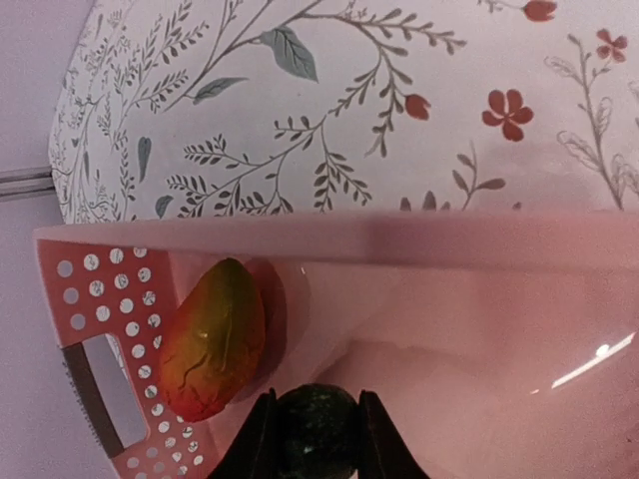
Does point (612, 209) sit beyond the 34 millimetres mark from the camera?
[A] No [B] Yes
B
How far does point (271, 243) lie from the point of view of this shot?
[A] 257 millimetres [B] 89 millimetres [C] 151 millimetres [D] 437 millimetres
C
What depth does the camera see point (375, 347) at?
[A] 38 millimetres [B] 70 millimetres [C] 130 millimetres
C
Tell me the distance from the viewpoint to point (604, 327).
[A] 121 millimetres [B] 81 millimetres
B
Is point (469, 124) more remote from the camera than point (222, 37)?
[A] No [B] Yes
A
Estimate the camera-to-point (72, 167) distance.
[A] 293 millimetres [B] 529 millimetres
A
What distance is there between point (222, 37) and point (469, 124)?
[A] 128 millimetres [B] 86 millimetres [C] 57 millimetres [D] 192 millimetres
A
